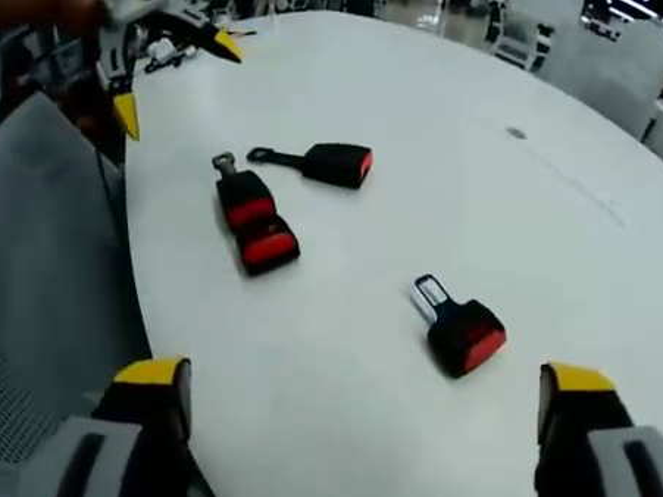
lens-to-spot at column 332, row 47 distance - 78.7 cm
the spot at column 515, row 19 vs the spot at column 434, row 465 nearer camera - the spot at column 434, row 465
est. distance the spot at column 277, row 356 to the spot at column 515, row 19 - 339.6 cm
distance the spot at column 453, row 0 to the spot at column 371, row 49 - 410.6 cm
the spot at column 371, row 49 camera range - 78.4 cm
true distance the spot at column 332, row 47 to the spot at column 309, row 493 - 98.2 cm
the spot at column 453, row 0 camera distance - 315.5 cm
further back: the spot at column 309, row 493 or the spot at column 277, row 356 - the spot at column 277, row 356
